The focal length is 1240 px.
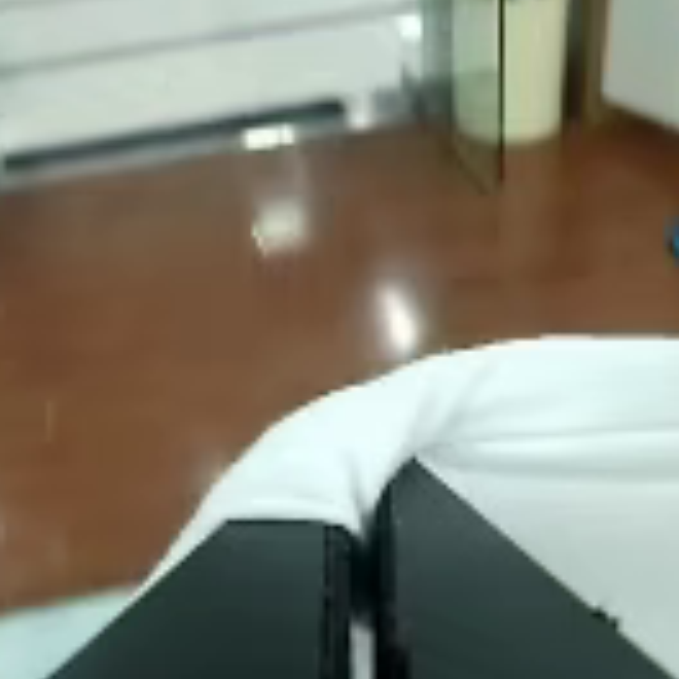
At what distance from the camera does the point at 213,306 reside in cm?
123.9

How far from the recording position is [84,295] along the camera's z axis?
1.266 m

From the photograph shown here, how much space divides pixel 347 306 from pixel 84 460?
0.309 metres

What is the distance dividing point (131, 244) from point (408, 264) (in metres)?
0.305

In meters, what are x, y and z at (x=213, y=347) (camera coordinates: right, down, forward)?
(-0.120, 0.007, 1.182)

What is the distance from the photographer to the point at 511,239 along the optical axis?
4.292 feet

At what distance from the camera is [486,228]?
1.329 meters

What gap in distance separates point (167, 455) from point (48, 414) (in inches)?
5.12

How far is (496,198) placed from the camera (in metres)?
1.380

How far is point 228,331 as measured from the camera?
1201 millimetres

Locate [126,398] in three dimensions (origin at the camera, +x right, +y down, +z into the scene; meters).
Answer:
(-0.192, 0.053, 1.126)

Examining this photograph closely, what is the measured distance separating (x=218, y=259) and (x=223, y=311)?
0.099 m

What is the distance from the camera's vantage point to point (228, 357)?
116.7cm

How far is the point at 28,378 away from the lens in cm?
116.1

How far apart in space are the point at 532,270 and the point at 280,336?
0.891 ft

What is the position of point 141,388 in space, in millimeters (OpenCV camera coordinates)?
(-180, 44, 1137)

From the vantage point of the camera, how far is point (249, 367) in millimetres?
1154
